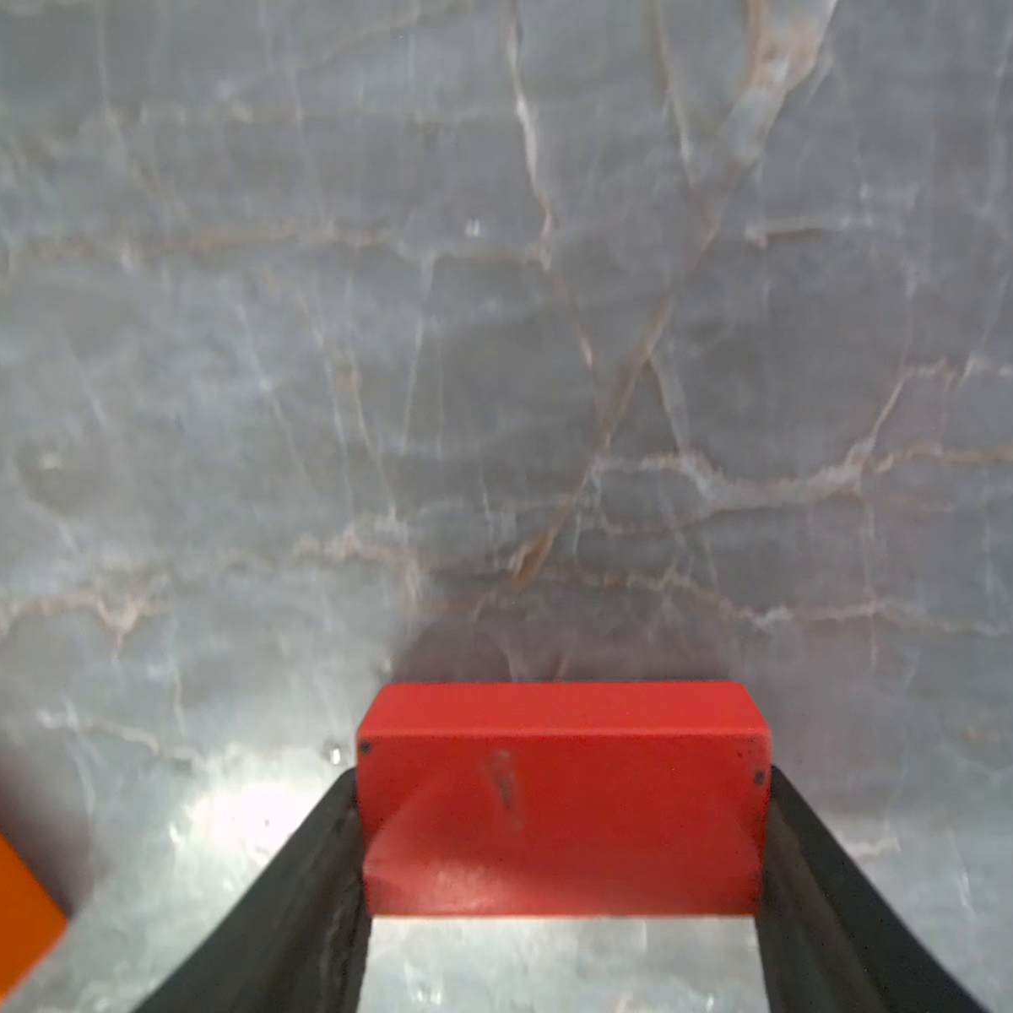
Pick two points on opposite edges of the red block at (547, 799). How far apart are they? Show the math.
Physical span ≈ 6.0 cm
Edges: (358, 801), (767, 798)
Apparent span = sqrt((767 - 358)^2 + (801 - 798)^2) = 409 px
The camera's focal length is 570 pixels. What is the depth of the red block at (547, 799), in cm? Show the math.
Distance = focal length * physical span / apparent span = 570 * 6.0 / 409 = 8.4 cm
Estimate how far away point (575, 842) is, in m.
0.083
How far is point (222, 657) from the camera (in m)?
0.099
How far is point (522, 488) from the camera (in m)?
0.095
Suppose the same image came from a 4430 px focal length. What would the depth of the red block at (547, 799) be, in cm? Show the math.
Distance = focal length * physical span / apparent span = 4430 * 6.0 / 409 = 65.0 cm
